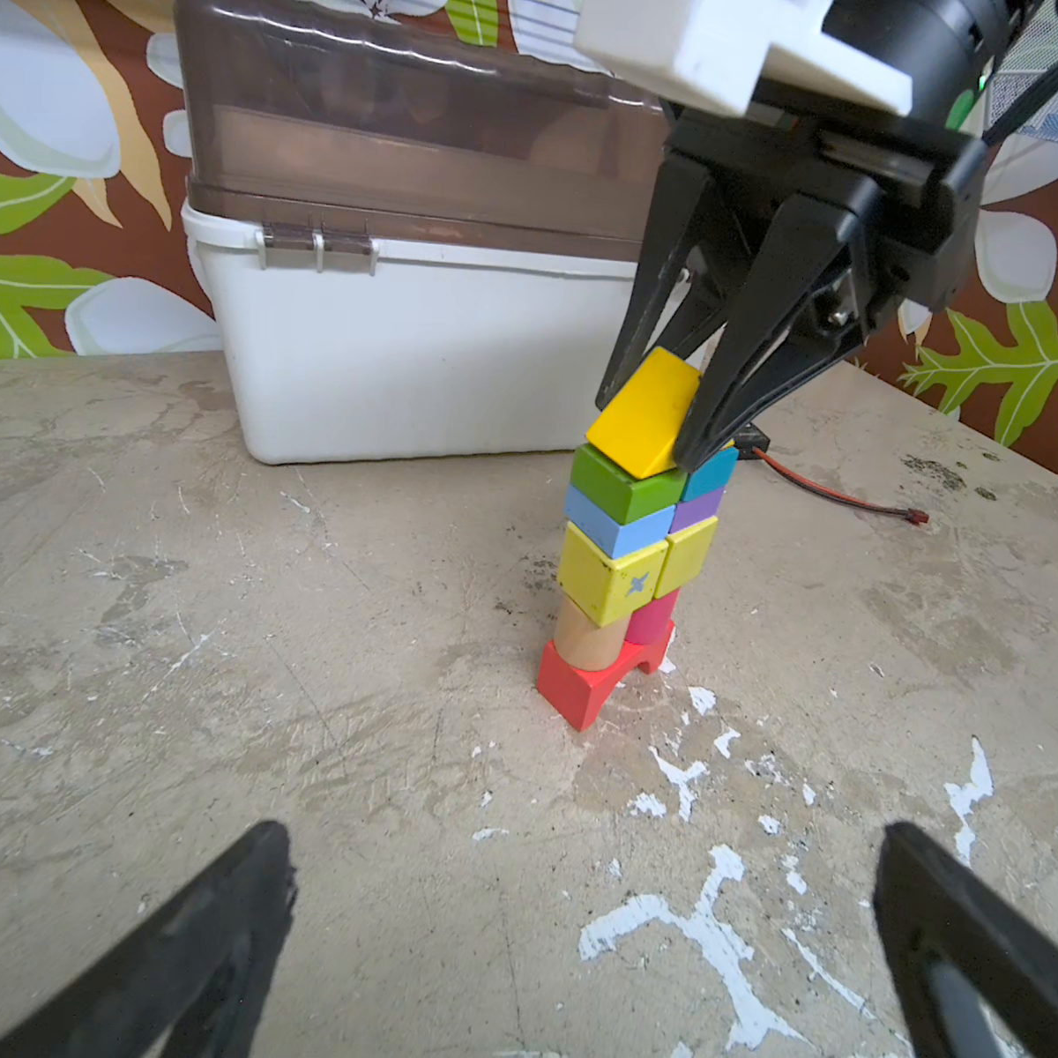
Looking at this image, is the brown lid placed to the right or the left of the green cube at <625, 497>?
left
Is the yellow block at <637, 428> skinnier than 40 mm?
yes
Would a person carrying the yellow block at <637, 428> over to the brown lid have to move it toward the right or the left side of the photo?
left
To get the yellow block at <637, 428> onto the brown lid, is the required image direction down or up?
up
